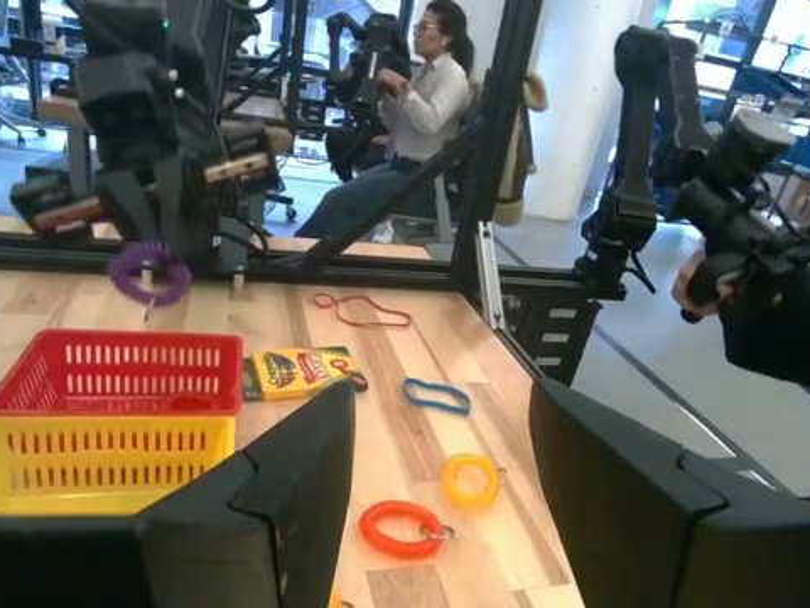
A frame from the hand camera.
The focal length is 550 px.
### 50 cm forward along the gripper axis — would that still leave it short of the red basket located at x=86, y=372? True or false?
false

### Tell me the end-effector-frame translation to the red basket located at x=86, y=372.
In the end effector's own frame, reaching the red basket located at x=86, y=372 takes a move of 10.4 in left, 5.6 in down and 11.6 in forward.

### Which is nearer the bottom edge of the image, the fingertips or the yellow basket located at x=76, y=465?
The yellow basket located at x=76, y=465 is closer to the bottom edge than the fingertips.

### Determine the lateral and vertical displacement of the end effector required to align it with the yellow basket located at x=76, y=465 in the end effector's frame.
The gripper should go 8.6 in left and 6.2 in down.

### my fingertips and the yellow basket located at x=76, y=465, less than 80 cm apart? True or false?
true

